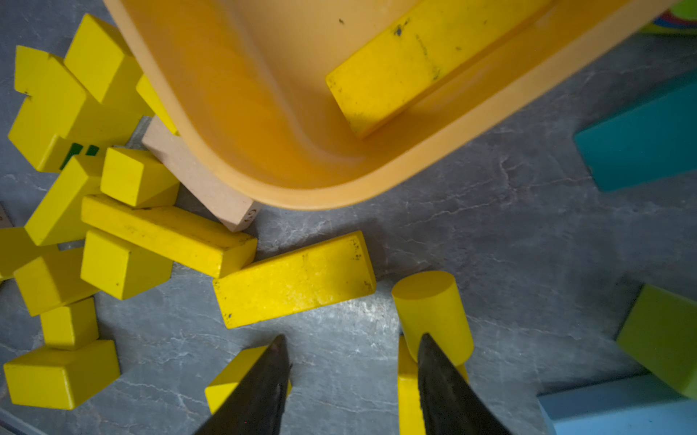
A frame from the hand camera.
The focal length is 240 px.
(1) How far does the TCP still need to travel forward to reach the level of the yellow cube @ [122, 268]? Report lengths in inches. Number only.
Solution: 1.6
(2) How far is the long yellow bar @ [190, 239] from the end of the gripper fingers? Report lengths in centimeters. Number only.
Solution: 9.3
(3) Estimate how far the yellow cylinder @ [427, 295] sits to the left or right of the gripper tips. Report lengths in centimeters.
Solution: right 3.2
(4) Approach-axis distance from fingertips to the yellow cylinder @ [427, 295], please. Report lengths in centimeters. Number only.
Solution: 1.6
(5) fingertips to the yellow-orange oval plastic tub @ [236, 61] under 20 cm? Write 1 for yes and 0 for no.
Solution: 1
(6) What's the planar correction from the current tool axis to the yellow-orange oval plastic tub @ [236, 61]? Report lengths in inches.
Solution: left 2.3 and up 3.8
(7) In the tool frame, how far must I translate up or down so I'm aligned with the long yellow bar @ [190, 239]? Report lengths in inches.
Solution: up 0.9
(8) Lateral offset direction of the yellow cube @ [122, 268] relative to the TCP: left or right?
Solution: left
